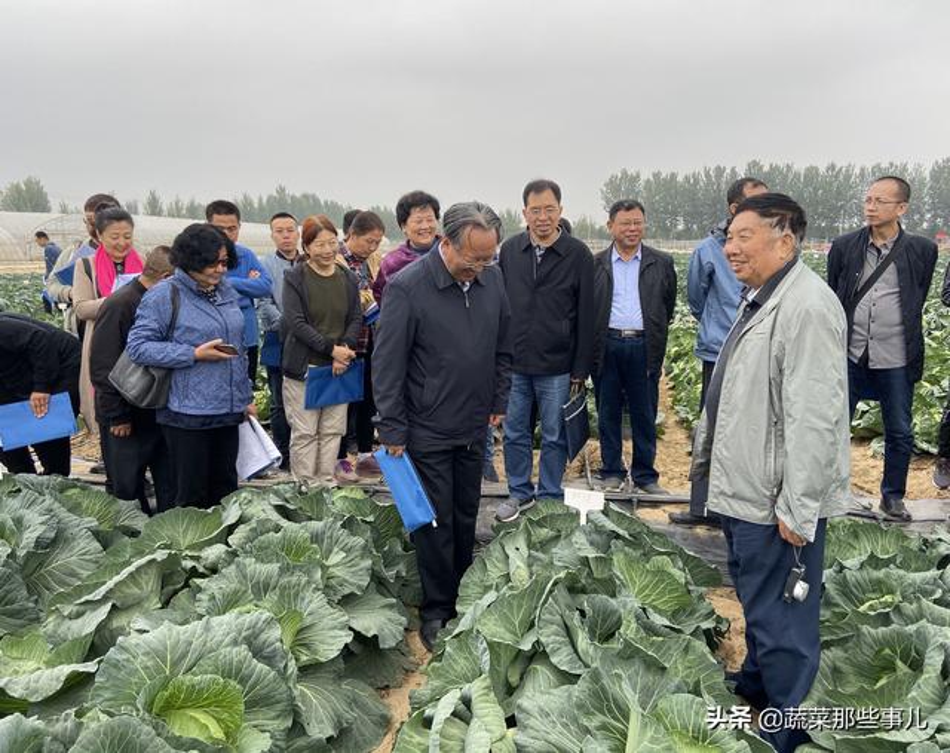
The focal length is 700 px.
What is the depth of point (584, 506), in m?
3.650
